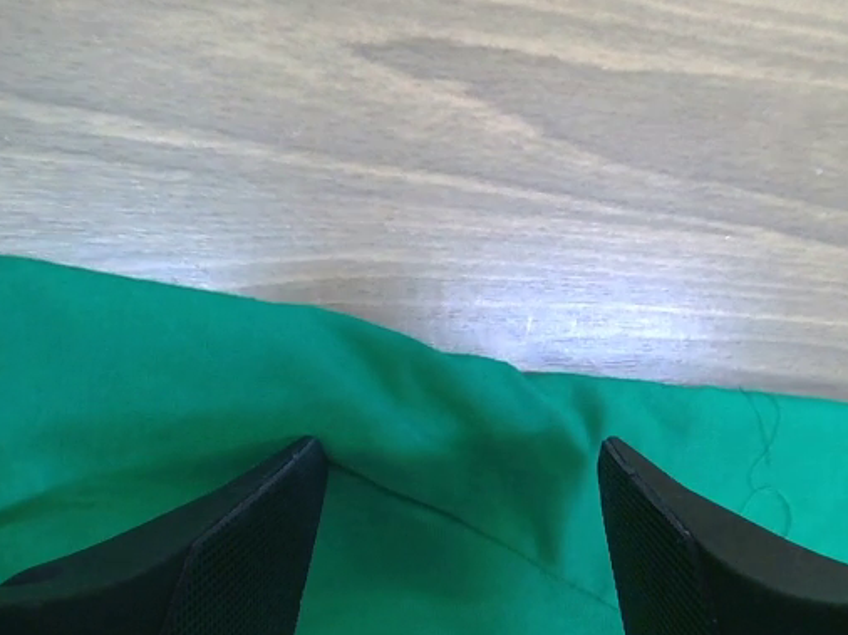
Q1. Please report the distance between the lens and the green fabric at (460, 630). Use centimeters. Roughly is fine.
A1. The camera is 17 cm from the green fabric.

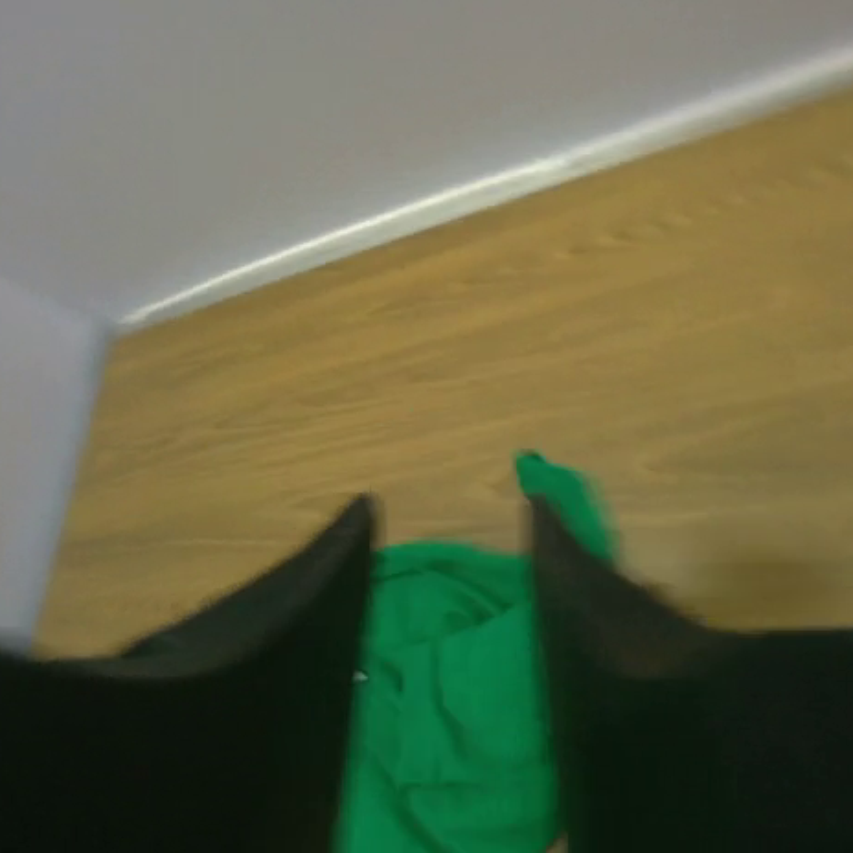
Q2. Please report the distance between the lens and the green cloth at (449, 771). Use centimeters. Roughly is fine.
A2. The camera is 42 cm from the green cloth.

